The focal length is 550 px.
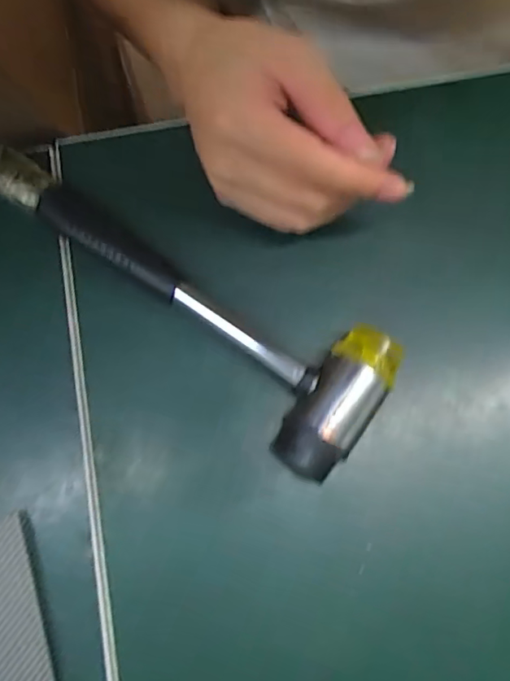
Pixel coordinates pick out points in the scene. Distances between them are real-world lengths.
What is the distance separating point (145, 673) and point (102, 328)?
0.174 m

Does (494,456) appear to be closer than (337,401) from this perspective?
No

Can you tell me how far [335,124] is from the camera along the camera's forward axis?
0.812 feet

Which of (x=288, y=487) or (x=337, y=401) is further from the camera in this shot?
(x=288, y=487)

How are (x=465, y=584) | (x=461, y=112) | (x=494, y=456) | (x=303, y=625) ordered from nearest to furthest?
(x=303, y=625), (x=465, y=584), (x=494, y=456), (x=461, y=112)

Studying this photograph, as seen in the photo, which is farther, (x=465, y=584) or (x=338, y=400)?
(x=465, y=584)

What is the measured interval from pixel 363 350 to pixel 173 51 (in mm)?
195

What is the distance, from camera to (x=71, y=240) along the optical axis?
31.3cm

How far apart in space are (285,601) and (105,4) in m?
0.411

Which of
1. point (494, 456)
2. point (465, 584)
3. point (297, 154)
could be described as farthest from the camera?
point (494, 456)

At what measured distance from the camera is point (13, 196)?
0.298 meters

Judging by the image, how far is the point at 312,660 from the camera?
0.972ft

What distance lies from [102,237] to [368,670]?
10.73 inches

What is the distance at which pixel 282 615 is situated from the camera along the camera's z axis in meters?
0.300

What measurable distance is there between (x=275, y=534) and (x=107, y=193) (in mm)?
220

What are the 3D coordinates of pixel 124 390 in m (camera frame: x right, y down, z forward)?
(-0.071, 0.027, 0.298)

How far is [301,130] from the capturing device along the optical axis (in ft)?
0.793

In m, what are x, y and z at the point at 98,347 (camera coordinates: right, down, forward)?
(-0.087, 0.003, 0.304)

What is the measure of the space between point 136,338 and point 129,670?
0.533 feet

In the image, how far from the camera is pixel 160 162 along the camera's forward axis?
34.6 centimetres

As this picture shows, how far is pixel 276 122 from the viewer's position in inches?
9.49

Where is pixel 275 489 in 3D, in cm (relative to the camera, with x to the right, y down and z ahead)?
(1.2, 8.6, 31.9)

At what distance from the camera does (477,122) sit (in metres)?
0.435
